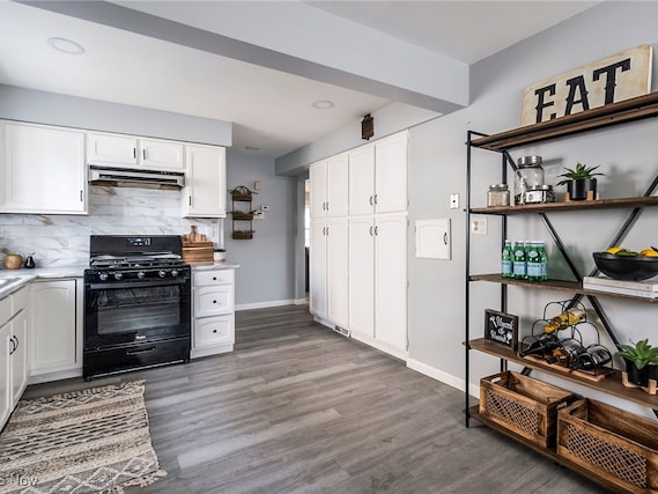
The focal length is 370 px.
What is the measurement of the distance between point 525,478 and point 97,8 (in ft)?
9.57

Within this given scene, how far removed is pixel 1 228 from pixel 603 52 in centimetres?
472

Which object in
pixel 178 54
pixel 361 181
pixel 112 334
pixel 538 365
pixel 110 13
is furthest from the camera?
pixel 361 181

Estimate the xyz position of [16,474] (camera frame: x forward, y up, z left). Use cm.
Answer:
(191, -114, 156)

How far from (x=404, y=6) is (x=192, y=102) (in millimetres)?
2208

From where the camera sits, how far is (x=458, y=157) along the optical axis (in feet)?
9.16

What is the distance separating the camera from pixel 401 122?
130 inches

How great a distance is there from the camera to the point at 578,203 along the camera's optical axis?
1.79 m

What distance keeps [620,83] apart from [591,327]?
1.29 metres

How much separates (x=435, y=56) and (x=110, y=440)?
3.18m

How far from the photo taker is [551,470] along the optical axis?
1871mm

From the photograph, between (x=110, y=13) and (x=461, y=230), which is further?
(x=461, y=230)

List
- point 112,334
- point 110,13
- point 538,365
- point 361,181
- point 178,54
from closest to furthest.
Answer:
point 110,13
point 538,365
point 178,54
point 112,334
point 361,181

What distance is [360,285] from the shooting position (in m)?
4.05

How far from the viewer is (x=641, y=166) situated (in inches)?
70.6

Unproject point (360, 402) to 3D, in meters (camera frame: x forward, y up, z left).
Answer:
(2.66, -1.12, -0.23)

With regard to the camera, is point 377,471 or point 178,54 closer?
point 377,471

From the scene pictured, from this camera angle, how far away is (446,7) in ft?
6.57

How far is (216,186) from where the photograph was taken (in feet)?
13.4

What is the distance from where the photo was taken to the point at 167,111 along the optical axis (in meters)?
3.75

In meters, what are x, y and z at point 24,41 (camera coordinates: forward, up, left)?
(2.41, 1.30, 1.91)

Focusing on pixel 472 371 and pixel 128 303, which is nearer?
pixel 472 371

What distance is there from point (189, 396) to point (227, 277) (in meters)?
1.27
